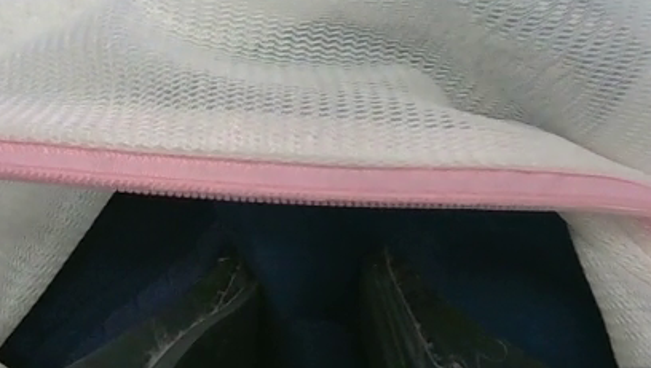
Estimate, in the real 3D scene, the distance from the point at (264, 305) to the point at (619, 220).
That's roughly 2.5 inches.
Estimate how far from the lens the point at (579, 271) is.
It's about 5.3 inches away.
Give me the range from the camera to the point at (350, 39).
The camera is 4.5 inches from the point at (350, 39).
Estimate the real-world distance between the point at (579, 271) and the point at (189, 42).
They're about 3.3 inches apart.
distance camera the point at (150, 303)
The camera is 5.4 inches from the point at (150, 303).
